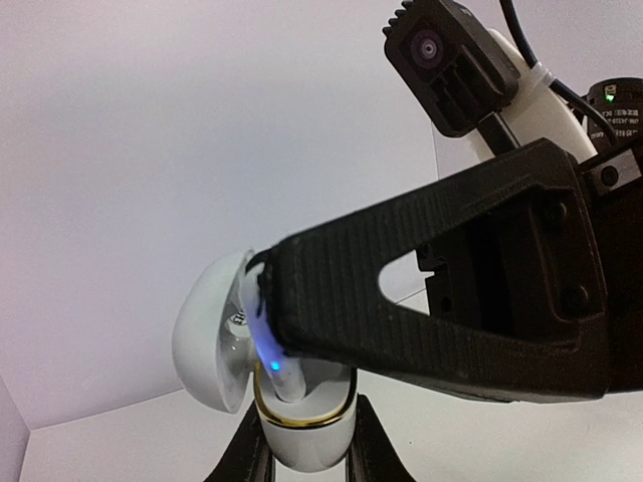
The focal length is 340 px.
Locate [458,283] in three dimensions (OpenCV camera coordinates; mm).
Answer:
(42, 14, 93)

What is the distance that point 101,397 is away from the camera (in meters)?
0.514

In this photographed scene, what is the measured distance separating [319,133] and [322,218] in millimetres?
185

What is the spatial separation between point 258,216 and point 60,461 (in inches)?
22.80

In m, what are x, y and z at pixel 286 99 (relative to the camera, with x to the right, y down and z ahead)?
(-0.052, -0.277, 0.664)

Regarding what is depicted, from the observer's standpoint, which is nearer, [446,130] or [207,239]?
[446,130]

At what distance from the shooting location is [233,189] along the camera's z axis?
24.62 inches

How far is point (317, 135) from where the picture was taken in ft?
2.346

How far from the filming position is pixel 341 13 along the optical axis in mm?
713

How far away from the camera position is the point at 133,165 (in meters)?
0.521

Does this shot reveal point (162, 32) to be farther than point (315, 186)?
No

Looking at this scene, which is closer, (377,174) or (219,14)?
(219,14)

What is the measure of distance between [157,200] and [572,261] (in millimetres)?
591

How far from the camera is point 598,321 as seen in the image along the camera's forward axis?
0.199 ft

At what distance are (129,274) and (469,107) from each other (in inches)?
22.84

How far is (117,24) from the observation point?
46.0cm

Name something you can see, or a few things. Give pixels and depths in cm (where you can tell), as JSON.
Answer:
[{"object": "lid", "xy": [212, 332]}, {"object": "white charging case", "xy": [302, 446], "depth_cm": 6.1}]

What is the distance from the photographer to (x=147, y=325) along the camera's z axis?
56.0 centimetres
